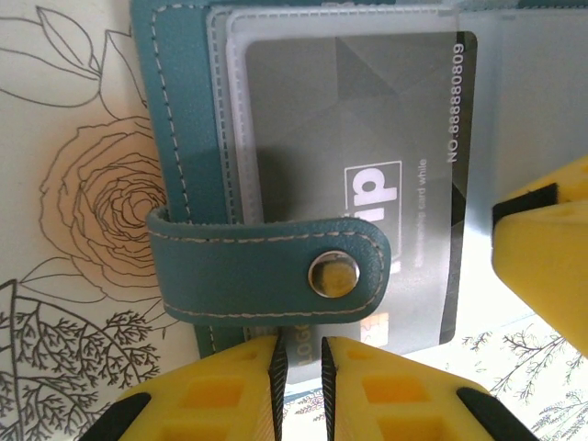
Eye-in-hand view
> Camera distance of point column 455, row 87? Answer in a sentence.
Point column 455, row 87 sits about 8.7 centimeters away.
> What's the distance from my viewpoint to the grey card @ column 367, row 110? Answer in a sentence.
I'd say 8.1 centimeters.
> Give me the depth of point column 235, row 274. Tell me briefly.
Approximately 6.8 centimeters.
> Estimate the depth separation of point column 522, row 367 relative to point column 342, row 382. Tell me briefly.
About 8.5 centimeters further away.
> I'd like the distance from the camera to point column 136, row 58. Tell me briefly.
About 7.1 centimeters.
